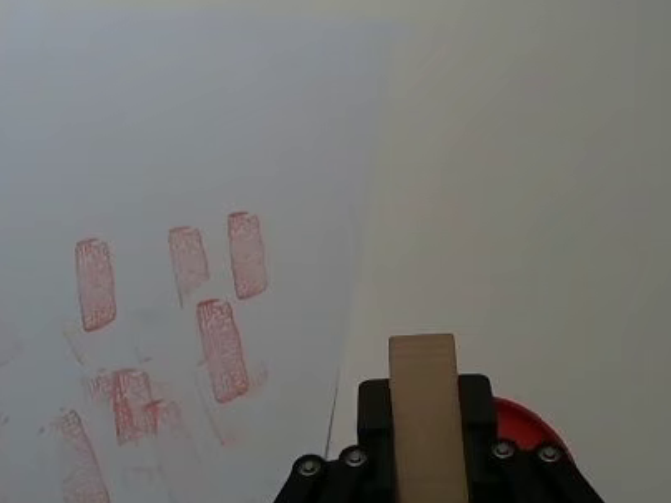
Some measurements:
Of the surface at (156, 126) and the stamp at pixel (426, 429), which is a longer way from the camera? Reply in plain English.
Answer:
I'd go with the surface at (156, 126).
Who's closer to the camera, the surface at (230, 278) or the surface at (411, 472)? Reply in plain English.
Answer:
The surface at (411, 472) is nearer the lens.
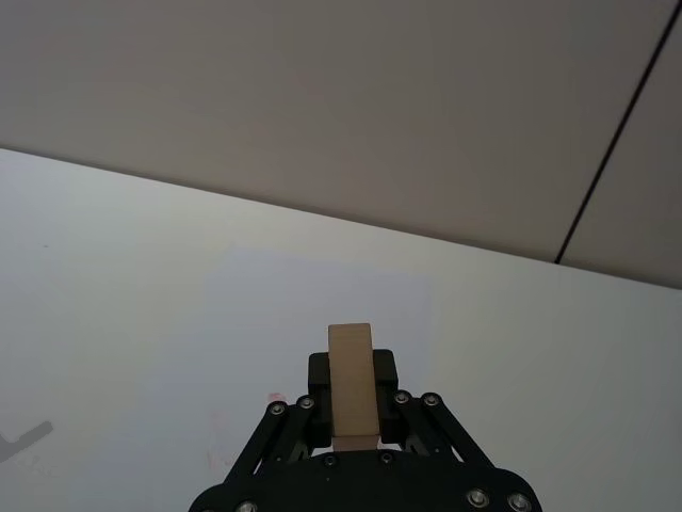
Of the stamp at pixel (350, 379) and the surface at (321, 171), which is a longer way from the camera? Reply in plain English.
Answer:
I'd go with the surface at (321, 171).
Who's closer to the camera, the surface at (330, 187) or the surface at (562, 37)? Reply in plain English.
Answer:
The surface at (562, 37) is nearer the lens.
